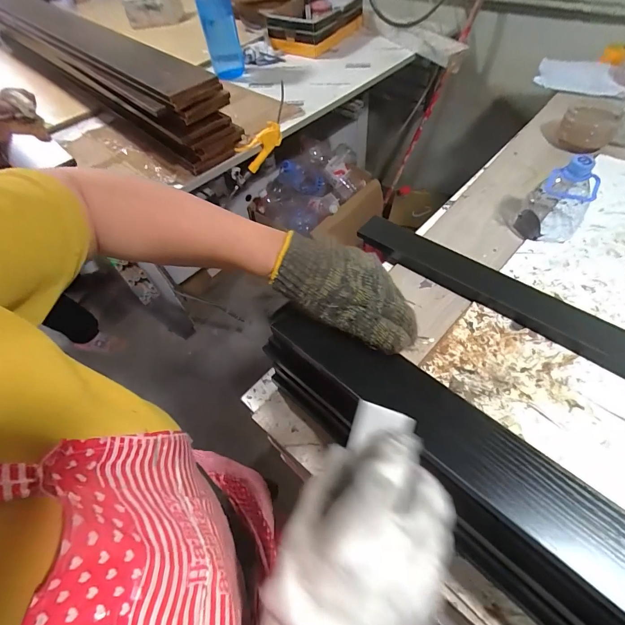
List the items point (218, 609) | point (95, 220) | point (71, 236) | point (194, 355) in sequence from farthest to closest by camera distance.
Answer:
point (194, 355) → point (95, 220) → point (71, 236) → point (218, 609)

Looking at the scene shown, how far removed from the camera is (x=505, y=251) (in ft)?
1.944

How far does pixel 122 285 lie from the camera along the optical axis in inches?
73.98

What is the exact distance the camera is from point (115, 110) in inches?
42.55

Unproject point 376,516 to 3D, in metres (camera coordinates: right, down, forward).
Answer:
(0.035, 0.109, 0.187)

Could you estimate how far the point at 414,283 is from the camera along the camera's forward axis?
22.43 inches

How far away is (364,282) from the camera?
0.999 ft

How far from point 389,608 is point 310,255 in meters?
0.240

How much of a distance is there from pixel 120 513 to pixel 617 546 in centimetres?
29.5

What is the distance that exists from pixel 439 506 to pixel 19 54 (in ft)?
7.202

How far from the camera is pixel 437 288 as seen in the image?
0.565 meters

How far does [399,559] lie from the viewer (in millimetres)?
184

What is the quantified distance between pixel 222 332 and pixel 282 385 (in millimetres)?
1313

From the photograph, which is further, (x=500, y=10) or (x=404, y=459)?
(x=500, y=10)

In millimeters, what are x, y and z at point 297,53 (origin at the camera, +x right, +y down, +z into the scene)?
(-53, -935, 1258)

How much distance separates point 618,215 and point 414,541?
27.60 inches

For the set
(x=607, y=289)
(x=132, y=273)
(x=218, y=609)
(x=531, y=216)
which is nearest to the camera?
(x=218, y=609)

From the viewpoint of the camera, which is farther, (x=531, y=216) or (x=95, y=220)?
(x=531, y=216)

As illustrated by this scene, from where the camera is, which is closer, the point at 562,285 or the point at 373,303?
the point at 373,303

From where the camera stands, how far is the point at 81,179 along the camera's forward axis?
300mm

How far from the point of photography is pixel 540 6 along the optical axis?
3.313 feet

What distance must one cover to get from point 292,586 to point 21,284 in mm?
260

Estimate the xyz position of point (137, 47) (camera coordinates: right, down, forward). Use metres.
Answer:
(-0.502, -0.760, 1.002)
